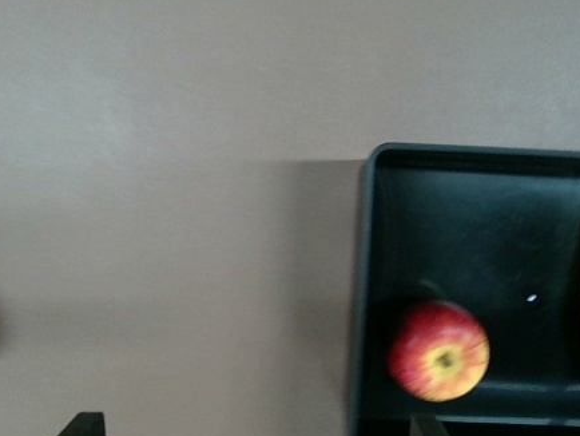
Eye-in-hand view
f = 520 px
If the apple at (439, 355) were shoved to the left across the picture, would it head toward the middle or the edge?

the middle

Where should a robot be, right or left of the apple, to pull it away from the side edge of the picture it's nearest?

left

